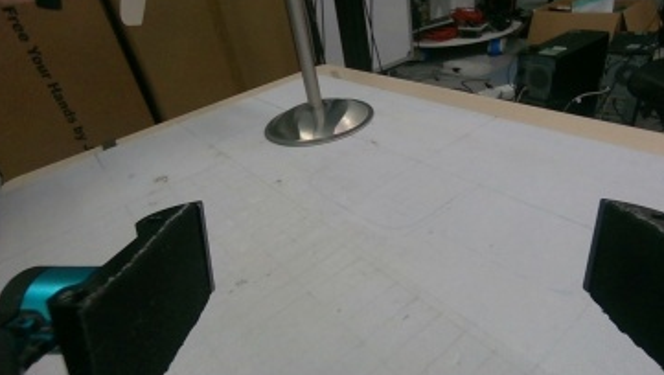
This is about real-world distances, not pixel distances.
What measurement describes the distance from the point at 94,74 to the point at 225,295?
170.9 centimetres

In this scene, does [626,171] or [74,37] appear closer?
[626,171]

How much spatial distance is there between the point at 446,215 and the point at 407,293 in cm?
8.8

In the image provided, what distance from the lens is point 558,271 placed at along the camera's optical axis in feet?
0.81

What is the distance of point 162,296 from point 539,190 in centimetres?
32.4

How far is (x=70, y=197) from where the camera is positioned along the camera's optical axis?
0.48 m

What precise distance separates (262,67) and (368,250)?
1.83 meters

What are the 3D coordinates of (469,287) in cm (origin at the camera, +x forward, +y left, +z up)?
(25.2, -8.9, -6.5)

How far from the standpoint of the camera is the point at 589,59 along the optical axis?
4.948 feet

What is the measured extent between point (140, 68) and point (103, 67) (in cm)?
13.2

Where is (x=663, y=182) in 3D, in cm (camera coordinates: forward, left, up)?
(30.3, -26.5, 0.4)

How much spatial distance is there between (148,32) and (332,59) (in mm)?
755

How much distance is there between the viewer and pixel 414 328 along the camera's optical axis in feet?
0.77

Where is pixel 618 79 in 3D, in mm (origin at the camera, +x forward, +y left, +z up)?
(1428, -1065, 400)

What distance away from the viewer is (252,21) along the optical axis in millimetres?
1893

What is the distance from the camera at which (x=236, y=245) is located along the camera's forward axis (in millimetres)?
341

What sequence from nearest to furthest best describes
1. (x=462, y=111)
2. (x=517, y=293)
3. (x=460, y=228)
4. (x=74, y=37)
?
(x=517, y=293)
(x=460, y=228)
(x=462, y=111)
(x=74, y=37)

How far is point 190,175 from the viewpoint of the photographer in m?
0.47

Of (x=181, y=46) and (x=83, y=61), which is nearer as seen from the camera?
(x=83, y=61)

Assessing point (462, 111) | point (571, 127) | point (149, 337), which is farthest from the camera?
point (462, 111)

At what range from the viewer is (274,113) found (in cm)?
61.0

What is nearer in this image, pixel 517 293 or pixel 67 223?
pixel 517 293

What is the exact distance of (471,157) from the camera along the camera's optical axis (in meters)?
0.39
